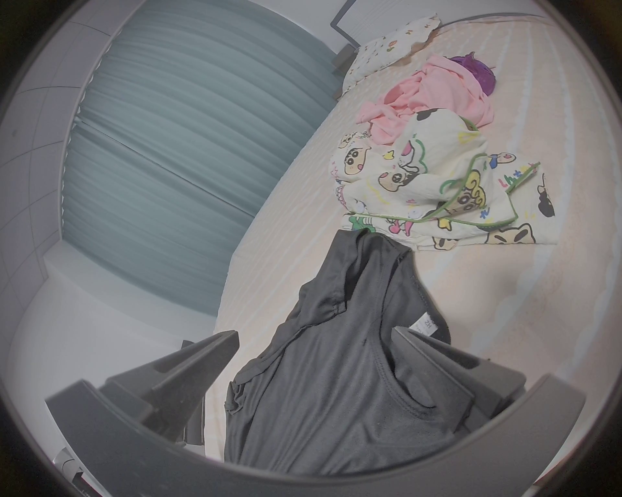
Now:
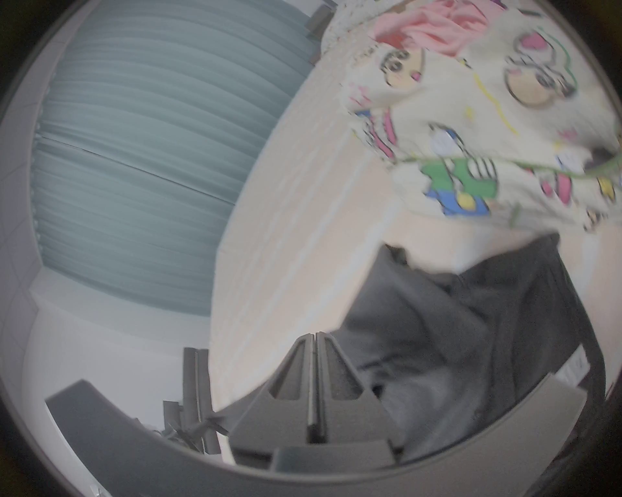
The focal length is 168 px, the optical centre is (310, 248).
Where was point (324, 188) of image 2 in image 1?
[317, 219]
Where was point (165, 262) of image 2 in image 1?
[180, 257]
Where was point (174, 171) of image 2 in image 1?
[202, 179]
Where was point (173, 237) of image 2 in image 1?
[191, 236]
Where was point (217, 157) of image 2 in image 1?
[242, 172]
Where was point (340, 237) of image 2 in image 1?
[319, 250]
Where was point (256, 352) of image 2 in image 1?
[257, 325]
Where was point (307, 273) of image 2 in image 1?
[299, 270]
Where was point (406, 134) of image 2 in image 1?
[347, 201]
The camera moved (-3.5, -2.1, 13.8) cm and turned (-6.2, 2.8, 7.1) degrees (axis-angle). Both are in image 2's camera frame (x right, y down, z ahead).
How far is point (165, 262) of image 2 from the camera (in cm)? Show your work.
Same point in image 1: (180, 257)
Lens distortion: too large to triangulate
Depth: about 137.7 cm
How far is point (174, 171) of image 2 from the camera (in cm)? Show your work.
Same point in image 1: (202, 179)
Lens distortion: too large to triangulate
Depth: about 100.6 cm
